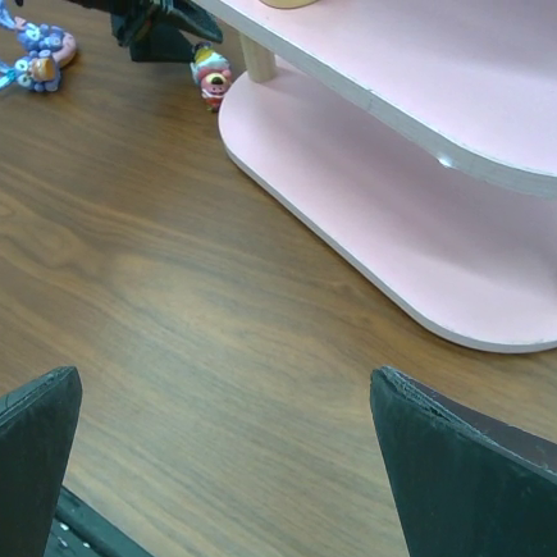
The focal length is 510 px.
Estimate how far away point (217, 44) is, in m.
0.602
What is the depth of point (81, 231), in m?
0.510
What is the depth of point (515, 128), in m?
0.221
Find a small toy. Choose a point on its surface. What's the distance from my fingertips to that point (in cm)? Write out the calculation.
Where the fingertips would meet: pixel (221, 375), depth ~ 14.9 cm
Small toy: pixel (209, 67), depth ~ 53.3 cm
Ahead = object depth - fingertip depth = 53.3 - 14.9 = 38.4 cm
Right of the fingertips ~ -1.7 cm
Down from the fingertips ~ -28.2 cm
Distance = sqrt(ahead**2 + right**2 + down**2) = sqrt(38.4**2 + (-1.7)**2 + (-28.2)**2) = 47.7 cm
